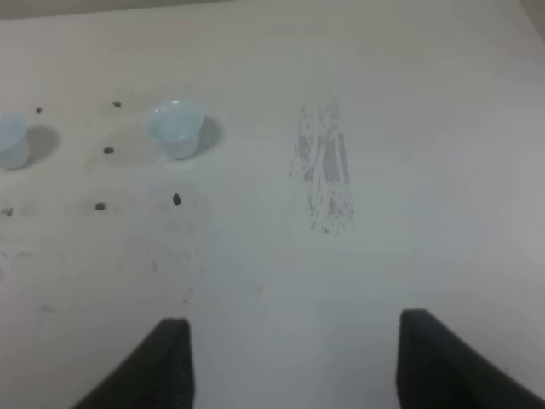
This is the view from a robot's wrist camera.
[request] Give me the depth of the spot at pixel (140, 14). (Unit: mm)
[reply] 669 mm.
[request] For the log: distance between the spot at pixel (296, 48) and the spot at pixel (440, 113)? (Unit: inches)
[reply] 7.4 in.
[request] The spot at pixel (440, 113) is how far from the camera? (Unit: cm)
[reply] 51.2 cm.
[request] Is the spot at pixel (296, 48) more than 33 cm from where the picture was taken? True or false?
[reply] True.
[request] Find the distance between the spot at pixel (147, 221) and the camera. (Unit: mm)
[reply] 453 mm.
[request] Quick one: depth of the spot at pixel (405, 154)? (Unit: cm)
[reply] 48.1 cm.
